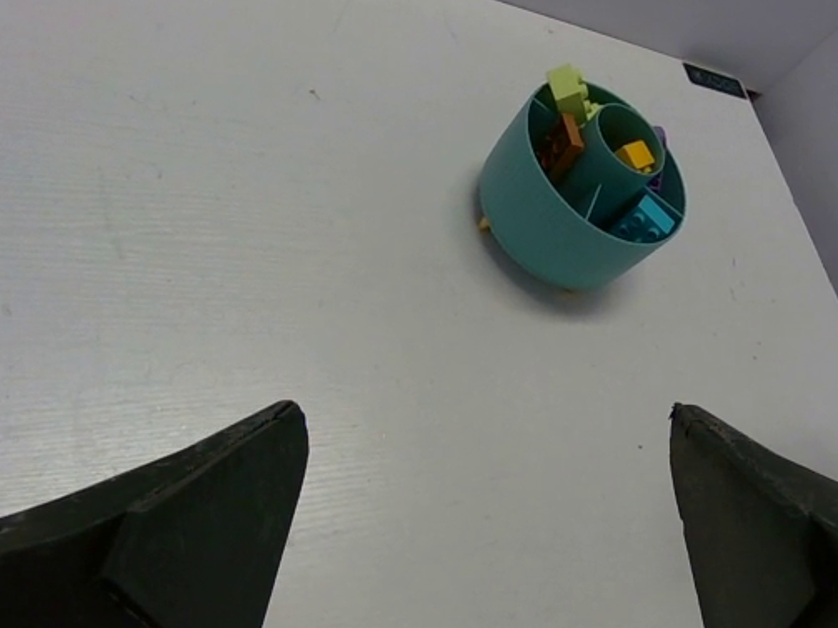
With respect to the gripper tips, the lateral displacement of the teal bowl located at column 548, row 234 is 3.2 cm right.
